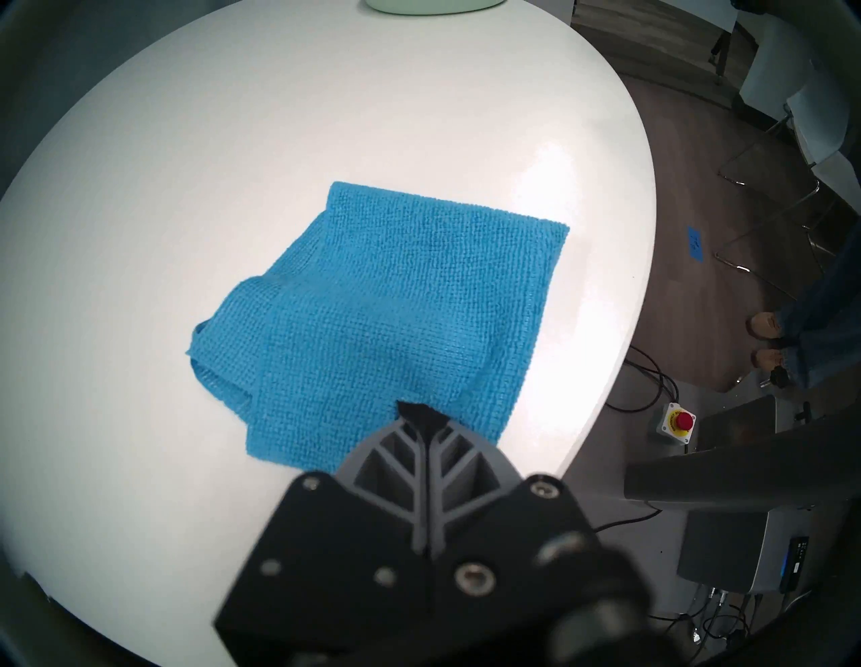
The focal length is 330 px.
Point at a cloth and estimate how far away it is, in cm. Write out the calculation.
Pixel: (405, 297)
Edge pixels: (223, 302), (527, 366)
Span in pixels = sqrt((527 - 223)**2 + (366 - 302)**2) = 311 px
Physical span ~ 12.4 cm
Depth = focal length * physical span / span in pixels = 330 * 12.4 / 311 = 13.2 cm
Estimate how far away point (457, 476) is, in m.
0.08
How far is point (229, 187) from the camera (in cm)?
19.4
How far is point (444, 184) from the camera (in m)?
0.18
